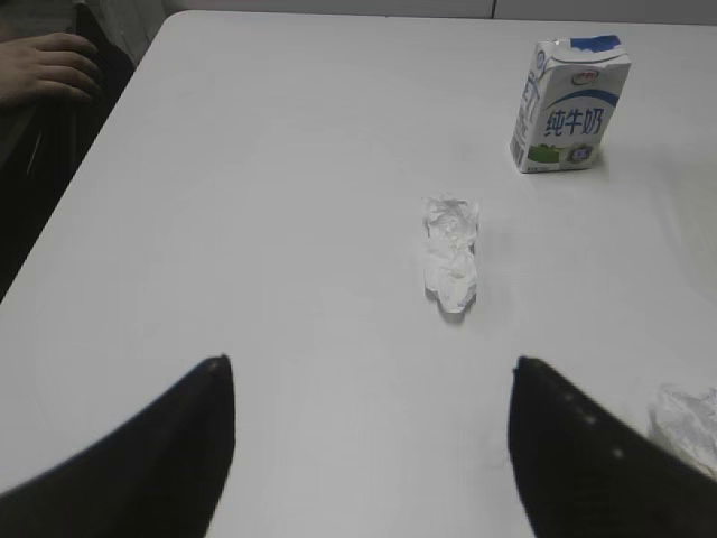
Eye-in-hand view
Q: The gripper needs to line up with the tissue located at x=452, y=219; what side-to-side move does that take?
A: Right 0.066 m.
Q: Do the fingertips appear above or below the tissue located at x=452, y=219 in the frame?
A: Below.
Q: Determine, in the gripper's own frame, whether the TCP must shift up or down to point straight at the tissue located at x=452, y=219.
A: Down.
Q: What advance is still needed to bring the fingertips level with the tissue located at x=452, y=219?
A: About 0.296 m.
